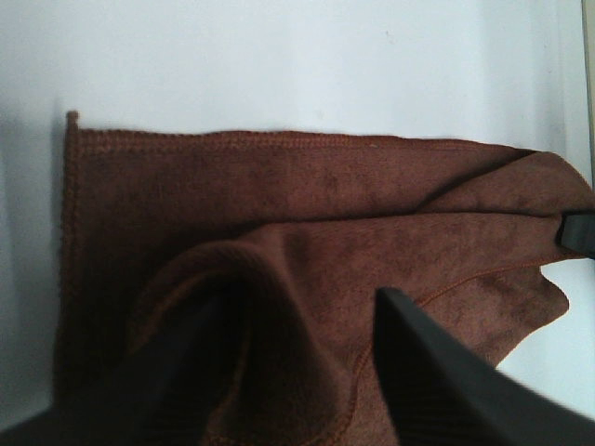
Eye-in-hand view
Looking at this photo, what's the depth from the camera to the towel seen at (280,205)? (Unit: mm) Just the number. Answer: 160
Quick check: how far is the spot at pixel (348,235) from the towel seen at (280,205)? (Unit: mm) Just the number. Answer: 31
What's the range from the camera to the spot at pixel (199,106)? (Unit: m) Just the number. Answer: 0.141
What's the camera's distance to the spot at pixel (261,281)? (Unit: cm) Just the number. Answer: 11.4
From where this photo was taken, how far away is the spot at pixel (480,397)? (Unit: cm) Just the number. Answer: 7.1
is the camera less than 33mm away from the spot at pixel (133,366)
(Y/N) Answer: N
